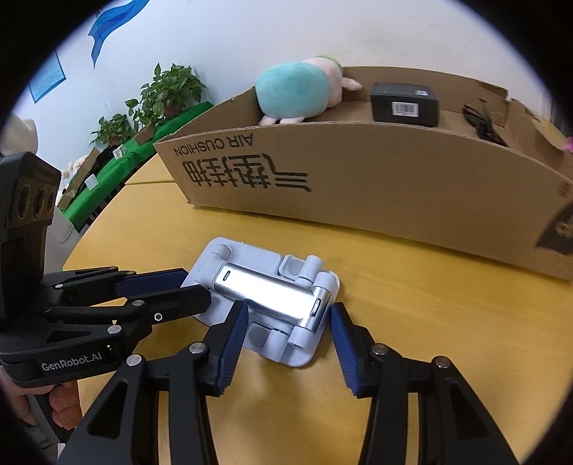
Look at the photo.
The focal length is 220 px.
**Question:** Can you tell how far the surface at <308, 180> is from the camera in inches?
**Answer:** 5.5

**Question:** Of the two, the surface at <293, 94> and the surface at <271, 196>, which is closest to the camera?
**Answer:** surface at <271, 196>

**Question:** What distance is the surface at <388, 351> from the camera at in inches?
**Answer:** 2.9

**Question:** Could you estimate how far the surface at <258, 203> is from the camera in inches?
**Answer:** 7.3

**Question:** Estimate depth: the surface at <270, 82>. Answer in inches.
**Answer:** 9.2

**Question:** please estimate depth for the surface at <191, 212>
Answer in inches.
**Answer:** 9.7

